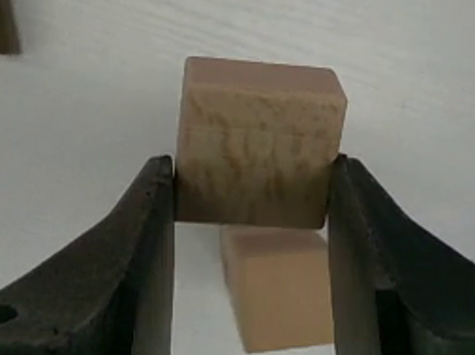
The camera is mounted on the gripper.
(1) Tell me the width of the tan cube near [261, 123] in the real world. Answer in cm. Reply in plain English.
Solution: The width across the tan cube near [261, 123] works out to 3.0 cm.
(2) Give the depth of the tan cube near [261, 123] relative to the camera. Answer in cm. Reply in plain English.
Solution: The camera depth at the tan cube near [261, 123] is 14.0 cm.
